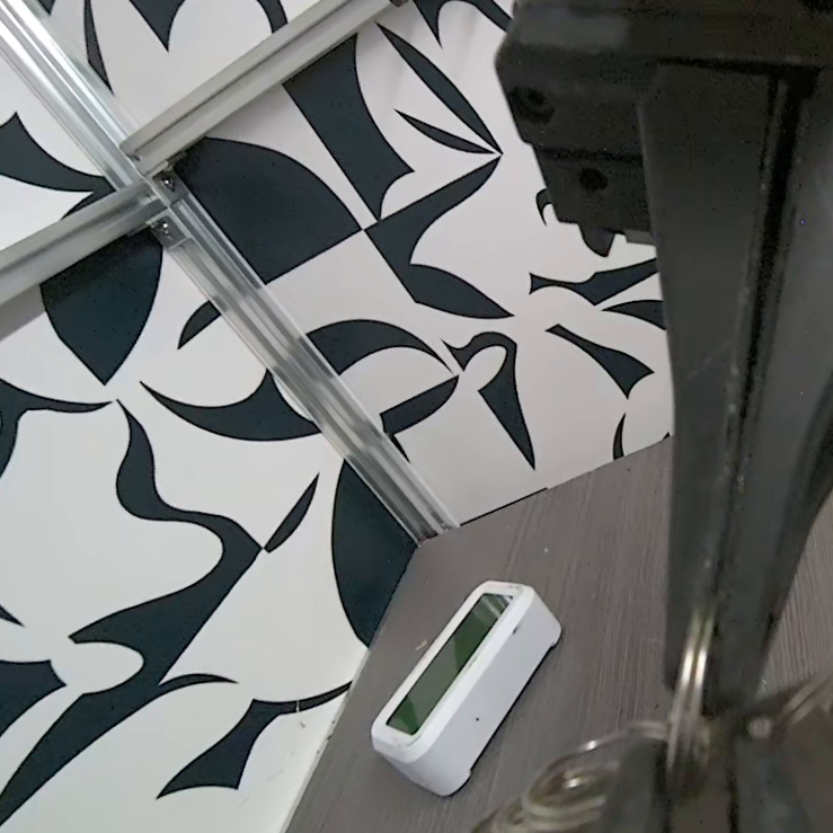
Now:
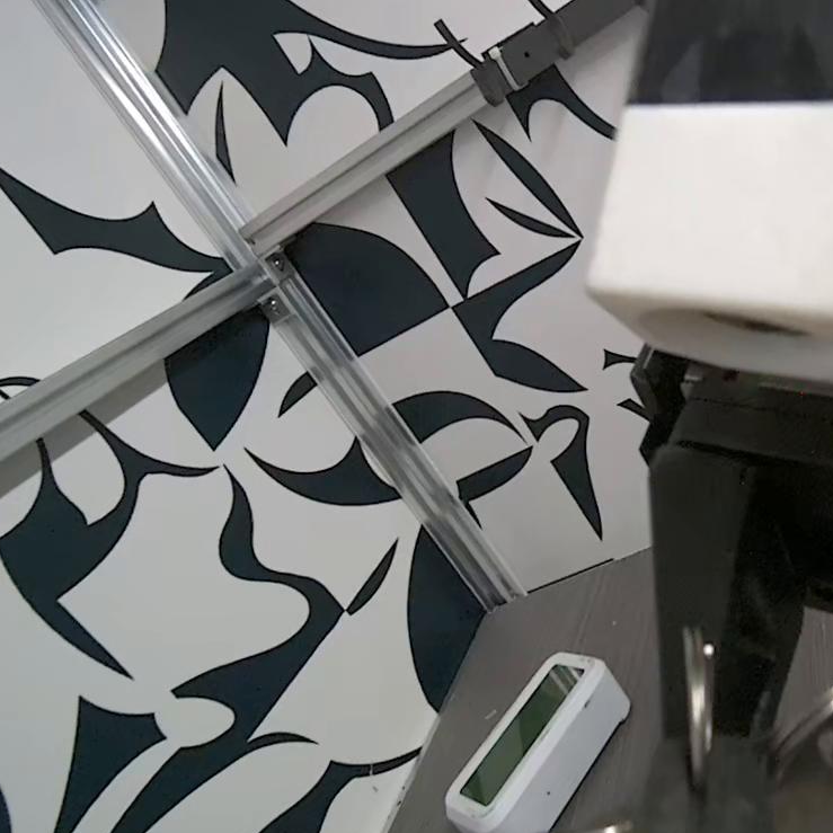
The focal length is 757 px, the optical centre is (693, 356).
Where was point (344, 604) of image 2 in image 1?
[261, 542]
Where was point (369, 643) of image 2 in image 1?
[290, 580]
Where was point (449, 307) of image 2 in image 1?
[361, 229]
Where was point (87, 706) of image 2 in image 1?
out of view
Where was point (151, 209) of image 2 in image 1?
[14, 120]
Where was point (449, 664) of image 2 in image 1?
[378, 599]
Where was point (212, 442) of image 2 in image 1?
[102, 375]
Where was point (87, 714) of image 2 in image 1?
out of view
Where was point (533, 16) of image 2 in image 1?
out of view
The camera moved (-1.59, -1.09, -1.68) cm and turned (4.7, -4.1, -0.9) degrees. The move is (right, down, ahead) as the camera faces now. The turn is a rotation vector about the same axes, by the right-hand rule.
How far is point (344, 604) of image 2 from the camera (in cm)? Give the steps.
Match in image 1: (261, 542)
Lens distortion: small, but non-square pixels can throw off triangulation
Estimated depth ≈ 72.4 cm
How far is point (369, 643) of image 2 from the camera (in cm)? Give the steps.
Match in image 1: (290, 580)
Lens distortion: small, but non-square pixels can throw off triangulation
Estimated depth ≈ 73.2 cm
